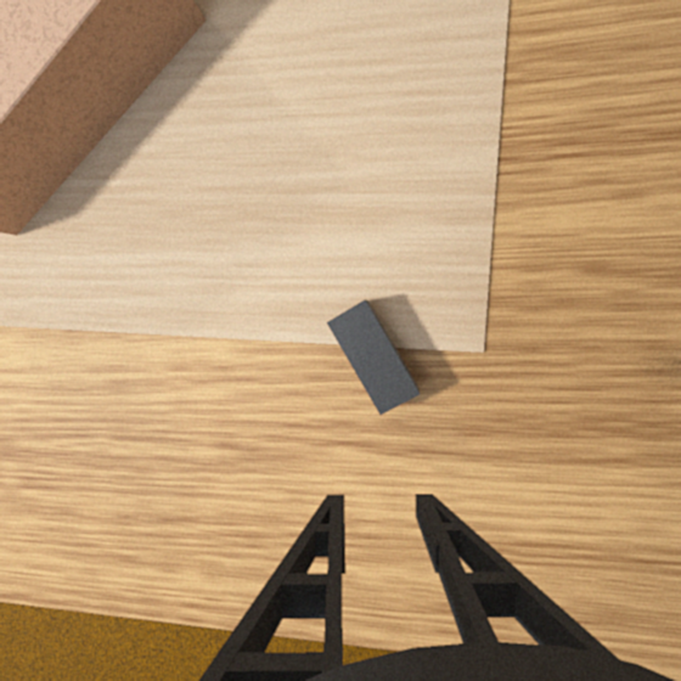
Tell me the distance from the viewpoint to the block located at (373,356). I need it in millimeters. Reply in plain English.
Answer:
The distance between the lens and the block located at (373,356) is 203 millimetres.
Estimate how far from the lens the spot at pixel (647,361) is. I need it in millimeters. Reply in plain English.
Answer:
The z-distance from the camera to the spot at pixel (647,361) is 201 millimetres.
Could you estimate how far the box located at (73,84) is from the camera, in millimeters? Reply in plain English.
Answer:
The distance from the camera to the box located at (73,84) is 201 millimetres.
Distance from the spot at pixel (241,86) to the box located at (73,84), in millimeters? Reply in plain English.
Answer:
The vector from the box located at (73,84) to the spot at pixel (241,86) has a length of 86 millimetres.
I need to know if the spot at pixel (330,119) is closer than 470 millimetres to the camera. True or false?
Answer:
True.
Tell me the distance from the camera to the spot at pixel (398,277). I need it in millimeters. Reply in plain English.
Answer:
The spot at pixel (398,277) lies at roughly 217 millimetres from the camera.
